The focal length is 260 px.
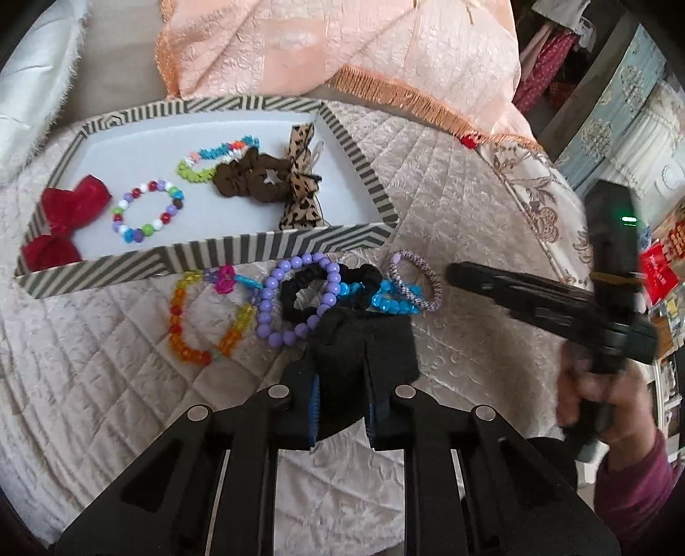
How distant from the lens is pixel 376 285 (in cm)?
18.0

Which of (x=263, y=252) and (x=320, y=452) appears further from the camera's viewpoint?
(x=263, y=252)

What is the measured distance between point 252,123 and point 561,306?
36.5 centimetres

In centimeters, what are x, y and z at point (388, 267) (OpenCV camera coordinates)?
(4.3, -1.1, 23.0)

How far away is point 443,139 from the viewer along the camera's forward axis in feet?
1.521

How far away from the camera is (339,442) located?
0.464 ft

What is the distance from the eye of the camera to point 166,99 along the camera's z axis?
29.5 cm

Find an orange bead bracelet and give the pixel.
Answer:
[192, 324]

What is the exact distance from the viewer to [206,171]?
0.212 metres

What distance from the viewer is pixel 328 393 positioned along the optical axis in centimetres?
10.2

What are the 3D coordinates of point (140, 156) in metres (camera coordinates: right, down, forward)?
(-0.218, -0.136, 0.205)

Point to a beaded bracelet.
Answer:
(147,210)

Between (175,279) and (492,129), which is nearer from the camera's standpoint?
(175,279)

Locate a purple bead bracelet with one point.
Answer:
(291, 294)

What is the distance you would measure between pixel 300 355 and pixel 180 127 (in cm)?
30.6

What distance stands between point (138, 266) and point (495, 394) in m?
0.300

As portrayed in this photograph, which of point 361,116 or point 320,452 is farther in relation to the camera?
point 361,116

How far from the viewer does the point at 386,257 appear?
0.236m

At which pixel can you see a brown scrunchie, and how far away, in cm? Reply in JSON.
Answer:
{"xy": [253, 182], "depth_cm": 20.4}

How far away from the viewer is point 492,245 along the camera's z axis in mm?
308

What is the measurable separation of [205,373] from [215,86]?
0.417 m

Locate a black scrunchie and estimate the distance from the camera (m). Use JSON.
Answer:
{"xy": [310, 273], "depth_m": 0.189}

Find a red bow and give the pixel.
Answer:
(69, 213)
